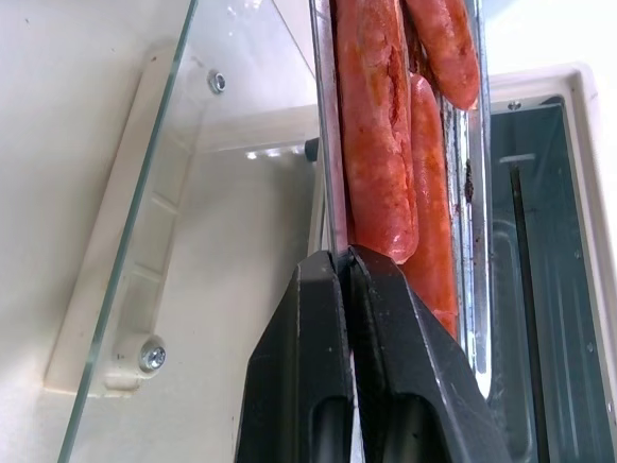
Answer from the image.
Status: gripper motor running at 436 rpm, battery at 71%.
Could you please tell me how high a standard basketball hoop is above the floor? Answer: A standard basketball hoop is about 3.05 metres (10 feet) above the floor.
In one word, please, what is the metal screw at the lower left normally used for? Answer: Fastening
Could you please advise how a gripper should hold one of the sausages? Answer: Gently, without squeezing hard
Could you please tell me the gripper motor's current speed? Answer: 436 rpm
distance from the surface at (x=123, y=372) to the surface at (x=375, y=127)? Answer: 149 millimeters
I need to know: is the surface at (x=406, y=152) nearer the camera than the surface at (x=4, y=22) is? Write 1 for yes and 0 for no. Answer: 1
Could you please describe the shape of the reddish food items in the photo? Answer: They are long and roughly cylindrical with rounded ends.
